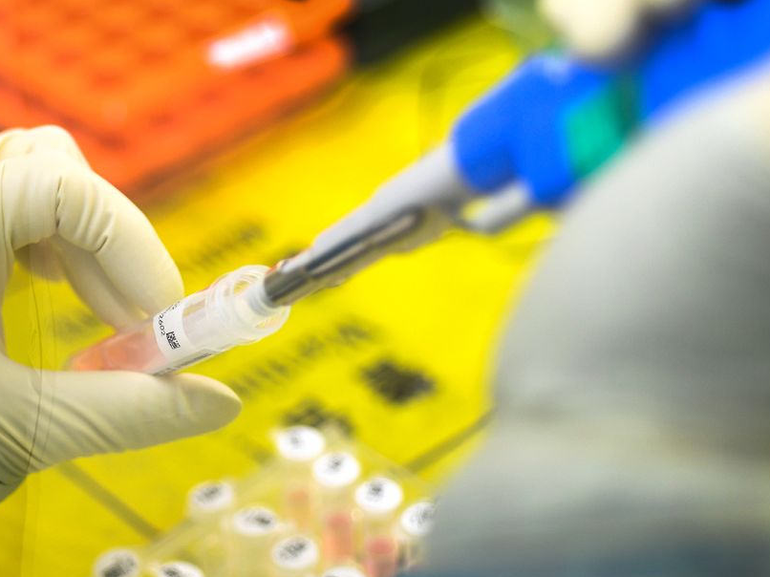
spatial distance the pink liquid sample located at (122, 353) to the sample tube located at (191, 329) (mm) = 24
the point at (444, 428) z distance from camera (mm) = 581
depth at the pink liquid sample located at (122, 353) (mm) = 434
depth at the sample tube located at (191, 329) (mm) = 416
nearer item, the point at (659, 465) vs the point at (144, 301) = point at (659, 465)
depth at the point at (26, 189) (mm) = 412
